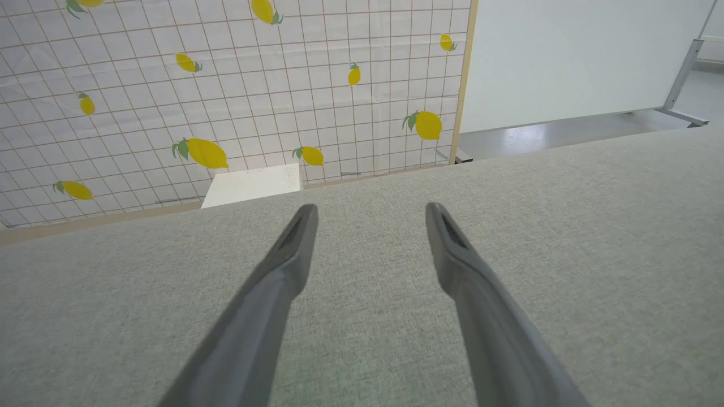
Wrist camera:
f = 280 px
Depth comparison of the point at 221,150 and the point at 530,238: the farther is the point at 221,150.
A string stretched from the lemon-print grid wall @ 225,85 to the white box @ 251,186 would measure 240 millimeters.
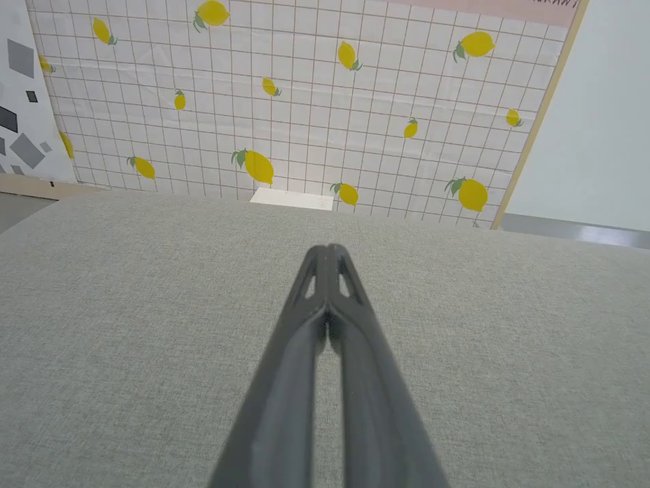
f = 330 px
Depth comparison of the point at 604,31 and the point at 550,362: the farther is the point at 604,31.
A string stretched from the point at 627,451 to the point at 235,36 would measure 914 millimeters.
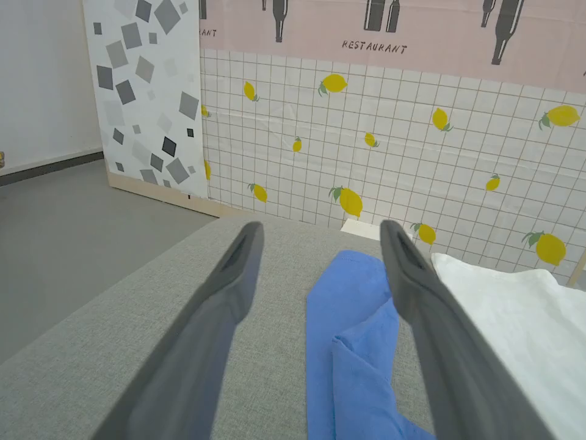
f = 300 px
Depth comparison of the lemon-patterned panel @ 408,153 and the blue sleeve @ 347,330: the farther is the lemon-patterned panel.
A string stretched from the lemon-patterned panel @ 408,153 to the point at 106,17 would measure 1178 millimeters.
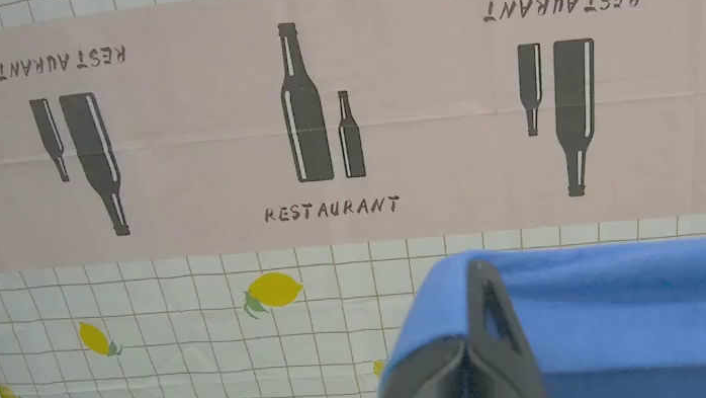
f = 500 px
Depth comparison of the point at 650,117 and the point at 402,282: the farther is the point at 402,282.
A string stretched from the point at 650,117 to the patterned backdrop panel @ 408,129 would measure 292 millimeters.
